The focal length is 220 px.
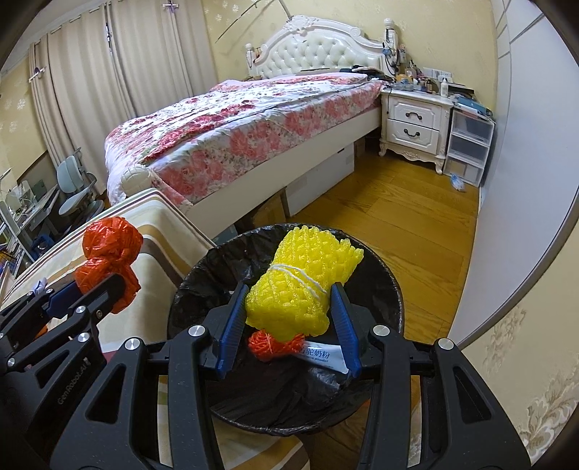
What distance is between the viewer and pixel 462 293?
0.690 m

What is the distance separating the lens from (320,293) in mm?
112

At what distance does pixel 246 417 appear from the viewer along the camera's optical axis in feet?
0.504

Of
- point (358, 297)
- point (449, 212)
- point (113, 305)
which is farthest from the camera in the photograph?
point (449, 212)

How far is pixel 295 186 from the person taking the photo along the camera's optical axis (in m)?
1.108

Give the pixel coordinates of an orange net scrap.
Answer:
[271,343]

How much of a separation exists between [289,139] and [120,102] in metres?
2.452

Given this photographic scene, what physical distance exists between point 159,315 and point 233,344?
0.169m

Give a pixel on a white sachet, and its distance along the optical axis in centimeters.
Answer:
(318,355), 27.9 centimeters

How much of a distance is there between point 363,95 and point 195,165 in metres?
1.120

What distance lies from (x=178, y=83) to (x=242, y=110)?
2400 mm

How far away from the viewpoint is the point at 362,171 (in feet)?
4.826

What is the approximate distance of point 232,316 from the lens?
0.089 m

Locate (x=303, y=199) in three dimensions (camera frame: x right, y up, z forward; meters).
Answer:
(0.070, 0.182, 1.209)

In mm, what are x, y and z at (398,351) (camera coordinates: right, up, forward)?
(37, -40, 62)

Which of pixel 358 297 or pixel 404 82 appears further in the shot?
pixel 404 82

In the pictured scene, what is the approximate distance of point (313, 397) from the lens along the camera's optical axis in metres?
0.232

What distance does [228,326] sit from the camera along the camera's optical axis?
0.268 feet

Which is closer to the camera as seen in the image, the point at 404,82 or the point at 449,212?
the point at 449,212
